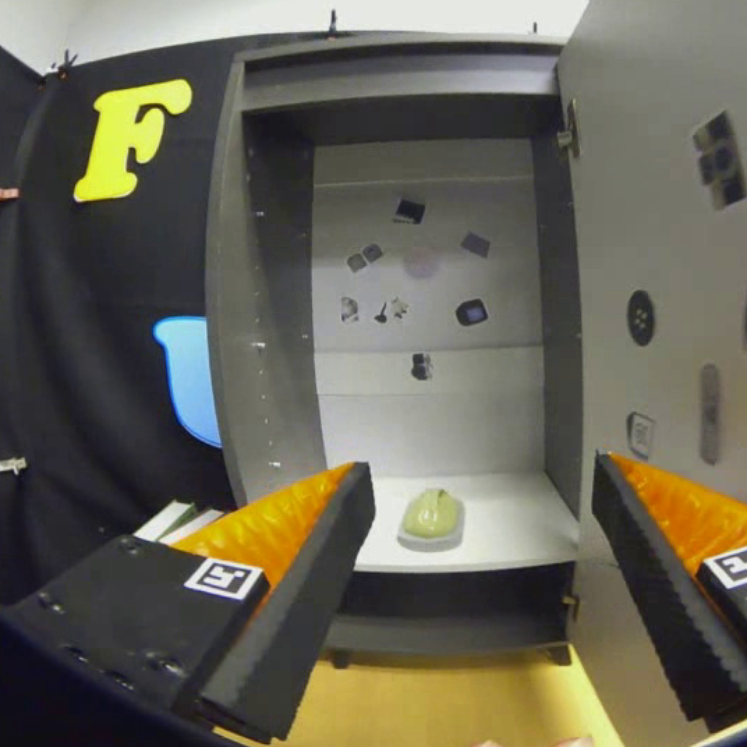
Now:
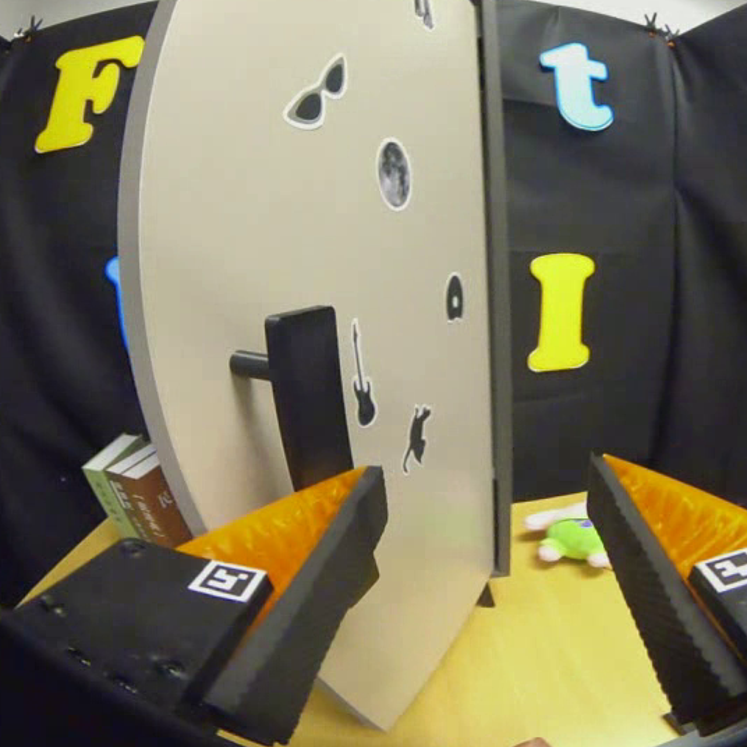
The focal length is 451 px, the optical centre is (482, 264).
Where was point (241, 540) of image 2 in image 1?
on the gripper
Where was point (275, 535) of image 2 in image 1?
on the gripper
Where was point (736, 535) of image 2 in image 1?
on the gripper
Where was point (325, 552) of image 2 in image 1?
on the gripper
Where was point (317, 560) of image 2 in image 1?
on the gripper
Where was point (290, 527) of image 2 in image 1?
on the gripper
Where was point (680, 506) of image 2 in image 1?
on the gripper
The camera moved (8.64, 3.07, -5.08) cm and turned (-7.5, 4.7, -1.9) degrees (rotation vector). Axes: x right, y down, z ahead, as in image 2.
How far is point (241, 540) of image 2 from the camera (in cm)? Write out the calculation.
In image 1: it moves with the camera, so can't triangulate
Depth: about 7.8 cm
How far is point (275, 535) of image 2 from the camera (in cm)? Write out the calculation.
In image 1: it moves with the camera, so can't triangulate
Depth: about 8.5 cm
